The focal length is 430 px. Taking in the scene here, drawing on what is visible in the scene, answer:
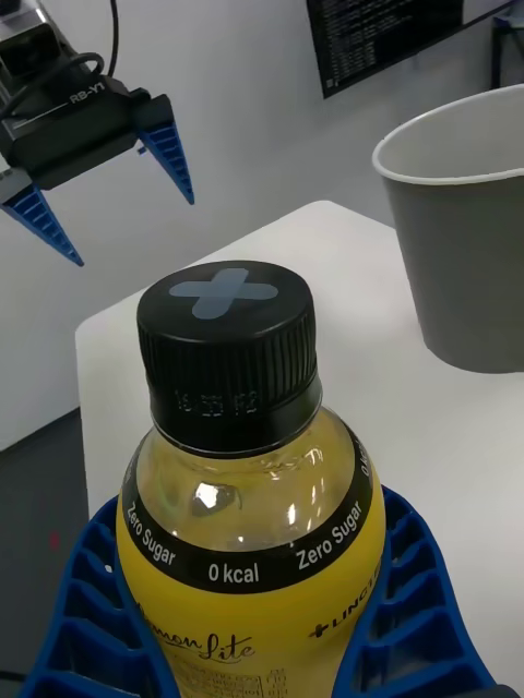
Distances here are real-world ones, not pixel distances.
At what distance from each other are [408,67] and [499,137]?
5.325 feet

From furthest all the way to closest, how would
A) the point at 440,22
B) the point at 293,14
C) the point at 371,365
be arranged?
the point at 293,14 → the point at 440,22 → the point at 371,365

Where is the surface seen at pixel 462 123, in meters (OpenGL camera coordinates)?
(0.217, 0.243, -0.451)

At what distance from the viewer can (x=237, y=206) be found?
1726 mm

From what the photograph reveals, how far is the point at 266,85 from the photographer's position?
5.091ft

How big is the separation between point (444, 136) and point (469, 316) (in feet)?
0.671

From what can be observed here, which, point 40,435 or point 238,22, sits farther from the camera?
point 40,435

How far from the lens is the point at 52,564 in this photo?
4.361 feet

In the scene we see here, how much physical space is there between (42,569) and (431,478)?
137.7 cm

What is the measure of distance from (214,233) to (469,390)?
57.07 inches

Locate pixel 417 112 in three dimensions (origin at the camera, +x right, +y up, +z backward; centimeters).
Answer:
(69.5, 104.4, -184.9)

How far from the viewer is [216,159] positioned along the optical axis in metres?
1.607

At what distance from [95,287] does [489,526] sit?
1.578 meters

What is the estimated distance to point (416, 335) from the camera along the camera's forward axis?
536 millimetres

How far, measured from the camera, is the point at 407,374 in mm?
494

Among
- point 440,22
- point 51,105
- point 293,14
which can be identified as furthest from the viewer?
point 293,14

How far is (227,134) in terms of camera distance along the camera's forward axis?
158.1 cm

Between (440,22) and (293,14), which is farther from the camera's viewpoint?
(293,14)

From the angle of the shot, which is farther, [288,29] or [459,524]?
[288,29]

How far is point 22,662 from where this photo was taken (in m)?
1.124

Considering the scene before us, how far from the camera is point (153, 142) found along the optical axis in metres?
0.368

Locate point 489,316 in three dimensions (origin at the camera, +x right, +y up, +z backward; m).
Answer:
(0.217, 0.033, -0.399)

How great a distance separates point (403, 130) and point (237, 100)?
51.52 inches
